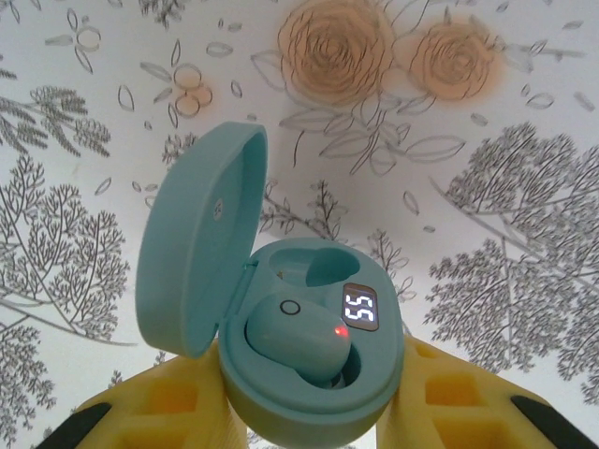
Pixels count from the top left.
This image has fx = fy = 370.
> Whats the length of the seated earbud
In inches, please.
Approximately 0.8 inches
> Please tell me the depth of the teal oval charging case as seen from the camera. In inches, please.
Approximately 2.8 inches
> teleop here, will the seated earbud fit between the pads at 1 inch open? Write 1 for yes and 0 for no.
1
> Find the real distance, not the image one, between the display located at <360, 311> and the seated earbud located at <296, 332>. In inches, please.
Approximately 0.8 inches
